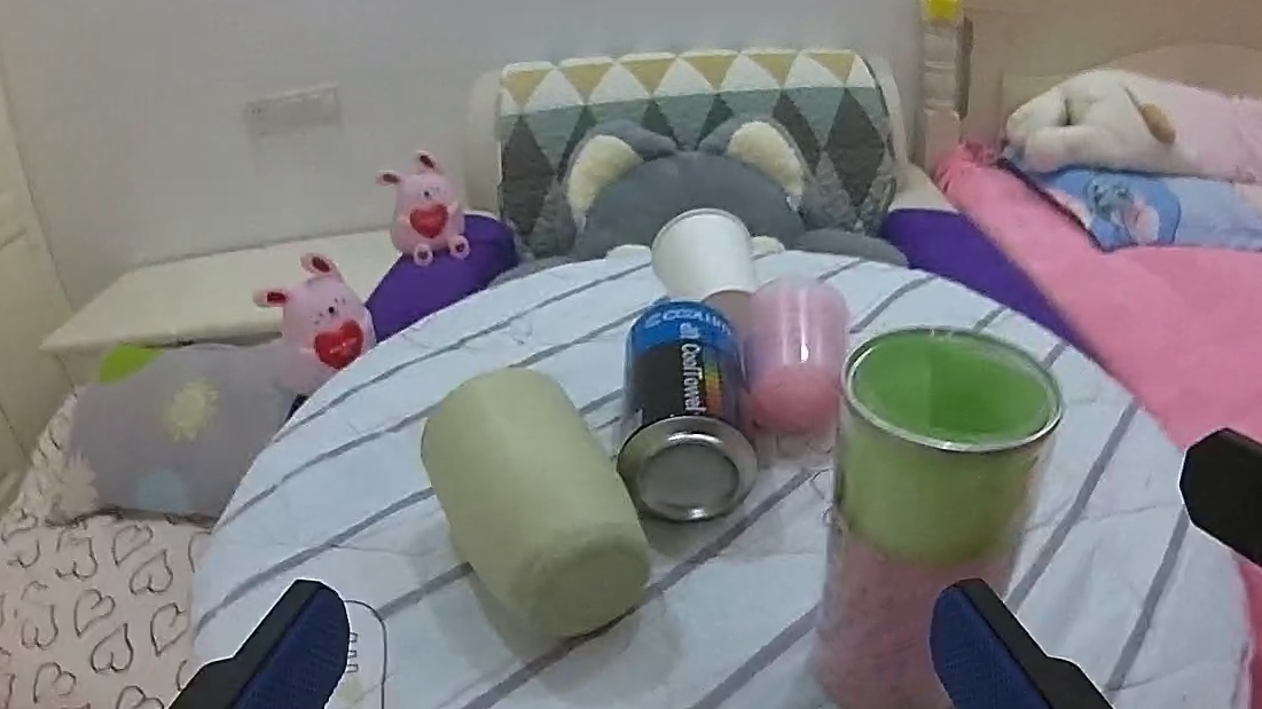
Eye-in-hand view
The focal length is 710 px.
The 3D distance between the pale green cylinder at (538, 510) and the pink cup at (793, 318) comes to one hundred eighty-three millimetres.
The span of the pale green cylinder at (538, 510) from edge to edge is seventy-two millimetres.
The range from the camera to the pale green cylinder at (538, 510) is two hundred fifty-nine millimetres.
